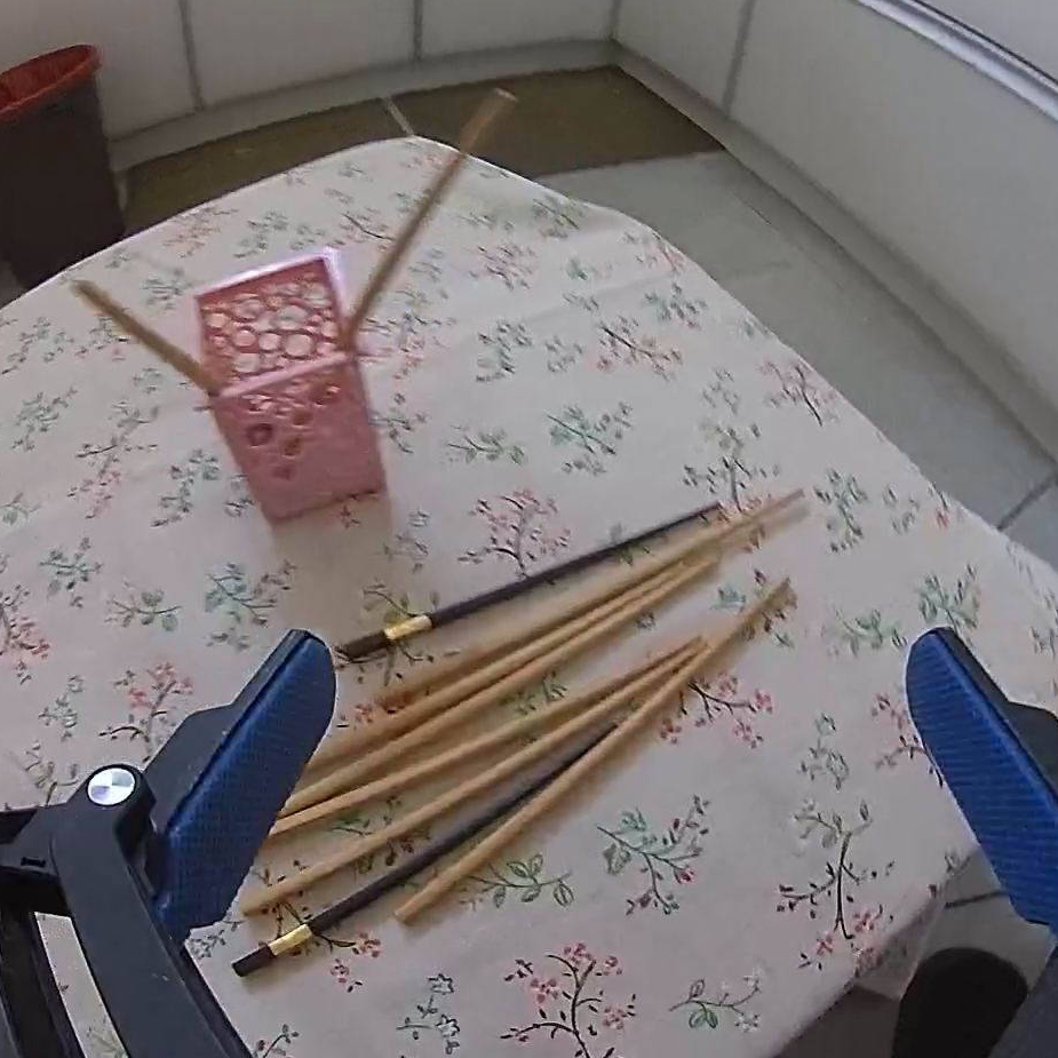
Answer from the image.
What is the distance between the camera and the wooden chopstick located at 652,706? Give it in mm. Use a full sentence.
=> The z-distance from the camera to the wooden chopstick located at 652,706 is 293mm.
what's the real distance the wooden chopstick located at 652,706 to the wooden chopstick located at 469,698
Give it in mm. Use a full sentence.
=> In the real scene, the wooden chopstick located at 652,706 and the wooden chopstick located at 469,698 are separated by 79mm, point to point.
